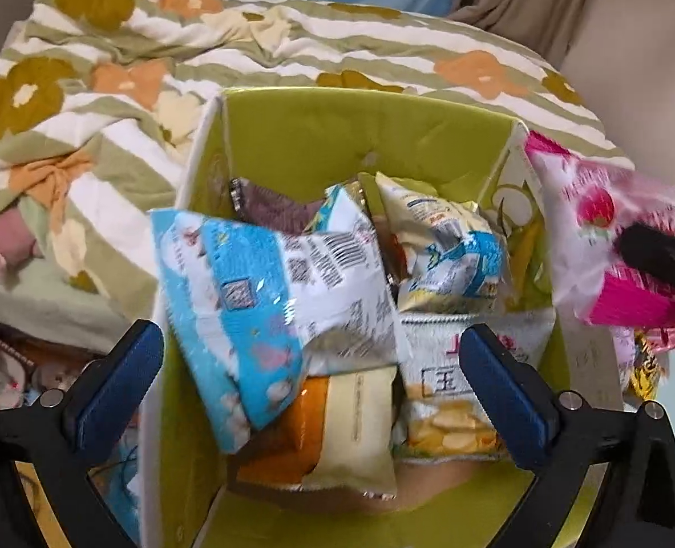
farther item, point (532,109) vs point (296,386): point (532,109)
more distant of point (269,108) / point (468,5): point (468,5)
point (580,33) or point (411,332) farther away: point (580,33)
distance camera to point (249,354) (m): 0.150
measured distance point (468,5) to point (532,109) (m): 0.591
